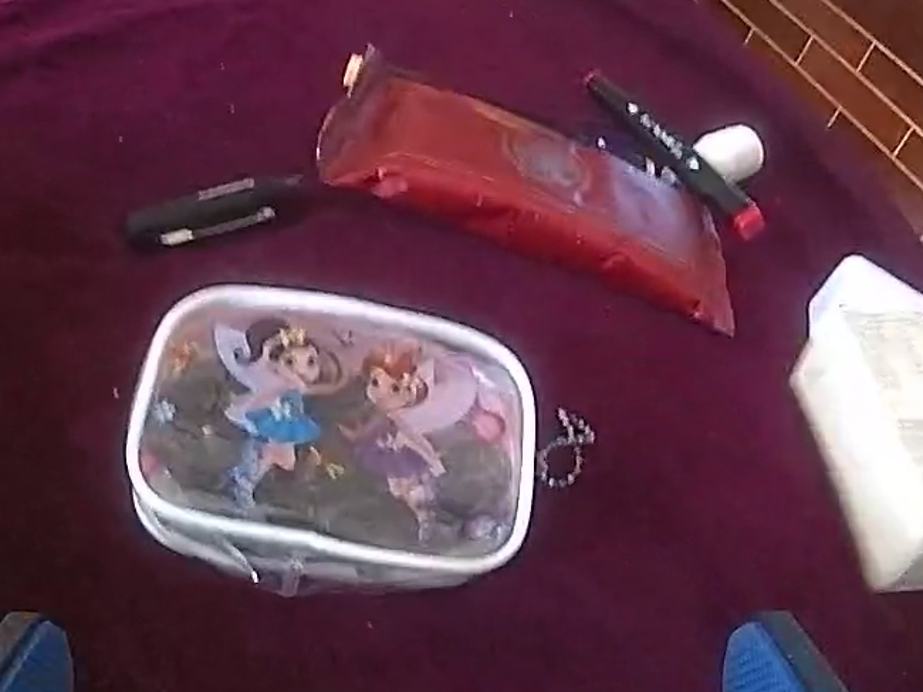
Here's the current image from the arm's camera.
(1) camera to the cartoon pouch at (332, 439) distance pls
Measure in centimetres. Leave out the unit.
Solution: 20.4
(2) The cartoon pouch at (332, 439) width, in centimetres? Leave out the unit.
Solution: 9.8
